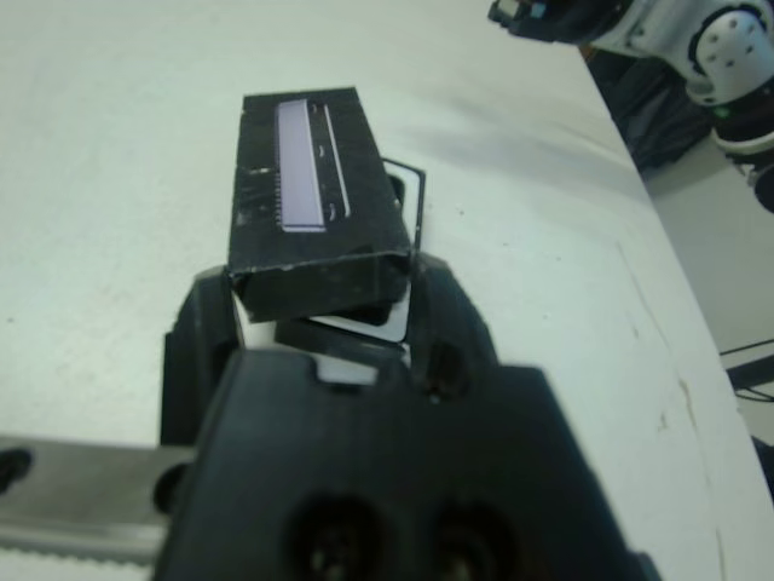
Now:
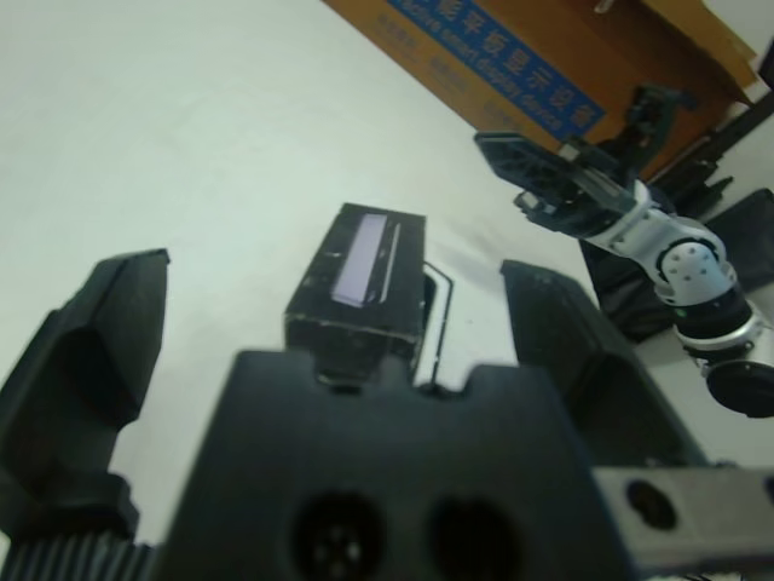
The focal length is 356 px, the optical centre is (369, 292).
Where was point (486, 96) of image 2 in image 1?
out of view
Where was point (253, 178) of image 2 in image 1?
[141, 118]
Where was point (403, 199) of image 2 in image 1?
[351, 79]
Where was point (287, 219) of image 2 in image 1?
[198, 158]
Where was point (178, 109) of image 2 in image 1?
[26, 64]
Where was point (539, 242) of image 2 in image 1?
[539, 81]
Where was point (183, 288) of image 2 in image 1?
[78, 296]
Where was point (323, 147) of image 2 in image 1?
[230, 43]
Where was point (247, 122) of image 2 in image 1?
[119, 46]
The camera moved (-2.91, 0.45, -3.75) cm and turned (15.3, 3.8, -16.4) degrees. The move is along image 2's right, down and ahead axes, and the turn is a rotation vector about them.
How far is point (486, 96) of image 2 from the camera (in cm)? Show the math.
Match in image 1: out of view, so can't triangulate
Depth by eye ~ 135.0 cm
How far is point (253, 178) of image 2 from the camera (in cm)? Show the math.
Match in image 1: (141, 118)
Lens distortion: small
With the camera's turn undone = (141, 118) rotated by (-15.3, -3.8, 16.4) degrees = (176, 165)
Disparity in x = 176 - 253 = -77 px
Pixels from centre = 176 - 369 = -193 px
Depth = (focal length * move right - pixels from centre * move ahead) / disparity = (356 * (-2.91) - (-193) * (-3.75)) / (-77) = (-1035.96 - 723.75) / (-77) = -1759.71 / (-77) = 22.9 cm
